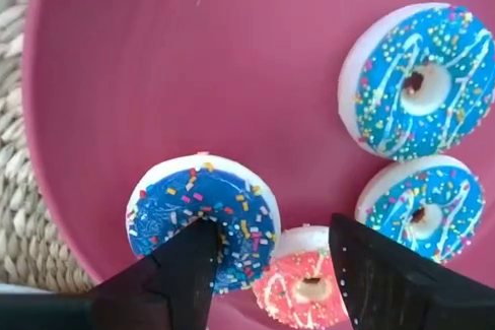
Prompt: How far away does the red-pink donut seen at column 298, row 289 sit from the point where this was shot in cm? Round it.
Response: 13

Prompt: The red-pink donut seen at column 298, row 289 is the target. How far do I shift sideways and vertically to align in cm? Round it. Use signs: + is right and down.
Response: [1, 3]

Prompt: Are the gripper fingertips closer than 5 centimeters to the dark-blue sprinkled donut seen at column 206, row 187? Write 1 for yes and 0 for no.
Response: 1

